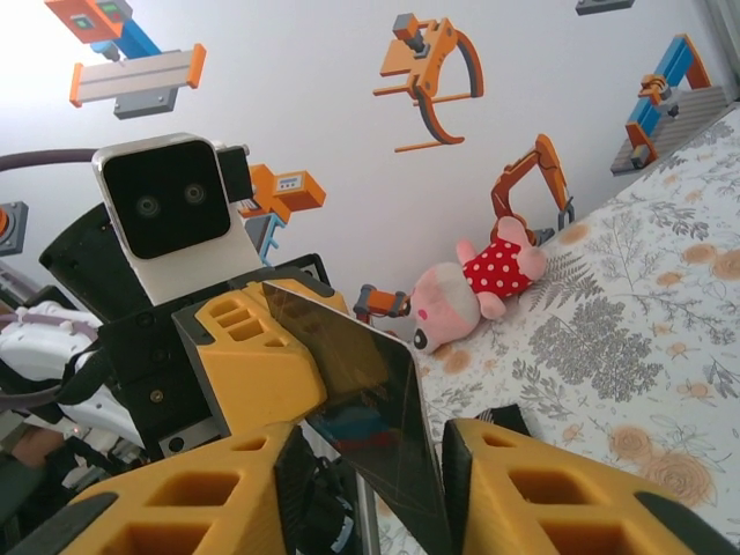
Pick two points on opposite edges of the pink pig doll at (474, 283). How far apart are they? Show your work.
Real size ≈ 19.9 cm
Edge pixels: (414, 338), (526, 238)
Size in pixels = √((526 − 414)² + (338 − 238)²) = 150 px
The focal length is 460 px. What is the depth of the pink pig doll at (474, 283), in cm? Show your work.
Distance from the camera = focal length × real size ÷ size in pixels = 460 × 19.9 ÷ 150 = 61.0 cm
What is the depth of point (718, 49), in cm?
64.9
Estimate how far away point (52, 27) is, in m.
0.559
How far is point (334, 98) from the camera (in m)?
0.623
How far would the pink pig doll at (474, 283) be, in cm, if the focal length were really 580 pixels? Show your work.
Distance from the camera = focal length × real size ÷ size in pixels = 580 × 19.9 ÷ 150 = 76.9 cm
